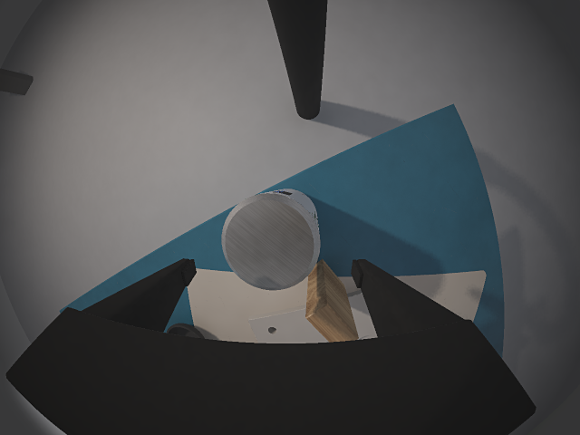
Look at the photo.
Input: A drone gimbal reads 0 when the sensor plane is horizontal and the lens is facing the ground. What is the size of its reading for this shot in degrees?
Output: 10°
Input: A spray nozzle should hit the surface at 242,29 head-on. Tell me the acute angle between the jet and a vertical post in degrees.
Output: 0°
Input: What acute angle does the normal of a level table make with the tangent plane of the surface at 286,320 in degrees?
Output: 90°
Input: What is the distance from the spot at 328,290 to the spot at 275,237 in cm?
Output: 8.0 centimeters
